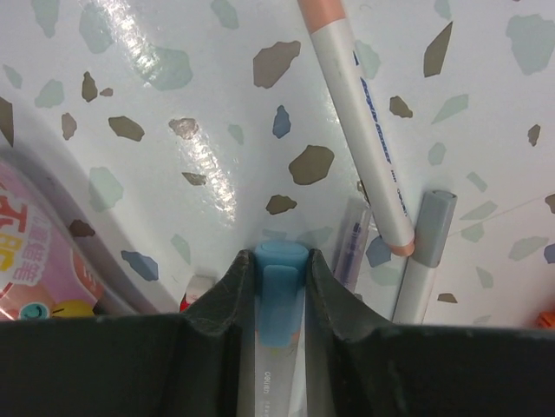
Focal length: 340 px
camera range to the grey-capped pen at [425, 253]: 14.4 centimeters
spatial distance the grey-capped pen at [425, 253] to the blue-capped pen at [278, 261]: 6.4 centimeters
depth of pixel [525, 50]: 12.1 centimeters
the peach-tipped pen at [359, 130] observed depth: 13.1 centimeters
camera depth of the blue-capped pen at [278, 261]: 12.8 centimeters
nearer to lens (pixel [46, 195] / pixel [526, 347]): pixel [526, 347]
